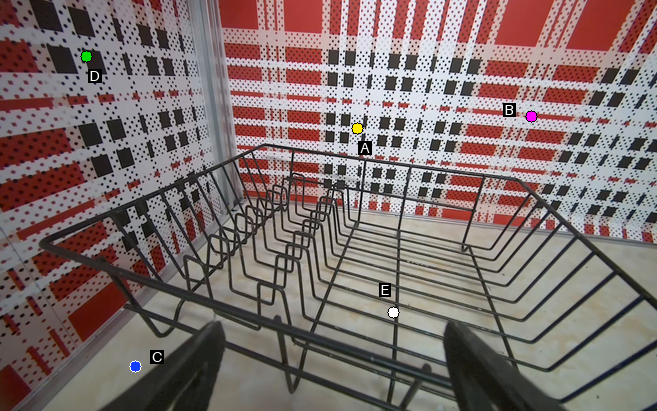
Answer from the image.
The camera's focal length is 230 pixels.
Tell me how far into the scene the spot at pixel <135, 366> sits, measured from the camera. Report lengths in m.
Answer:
0.213 m.
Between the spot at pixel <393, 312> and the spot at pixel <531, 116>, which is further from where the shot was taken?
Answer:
The spot at pixel <531, 116>.
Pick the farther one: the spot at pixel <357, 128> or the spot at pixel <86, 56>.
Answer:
The spot at pixel <357, 128>.
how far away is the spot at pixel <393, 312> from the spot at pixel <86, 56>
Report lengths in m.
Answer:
0.436 m.
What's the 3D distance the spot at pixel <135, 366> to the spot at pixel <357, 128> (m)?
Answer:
0.454 m.
